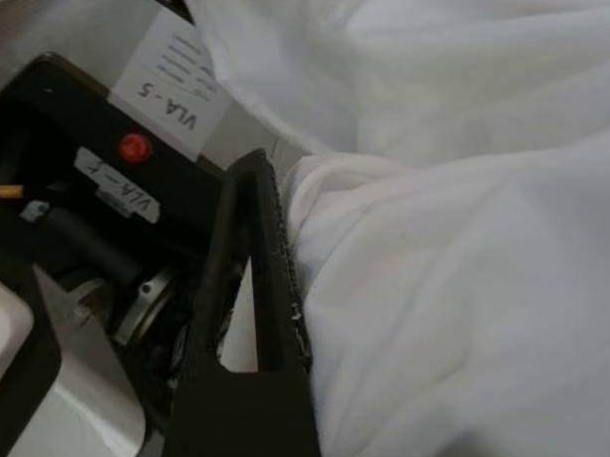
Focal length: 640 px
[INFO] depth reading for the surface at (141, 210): 60 centimeters
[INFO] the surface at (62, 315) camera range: 31 centimeters
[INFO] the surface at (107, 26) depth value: 59 centimeters
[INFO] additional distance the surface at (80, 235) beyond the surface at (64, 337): 37 centimeters
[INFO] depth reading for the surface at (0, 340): 28 centimeters
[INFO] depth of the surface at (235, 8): 43 centimeters
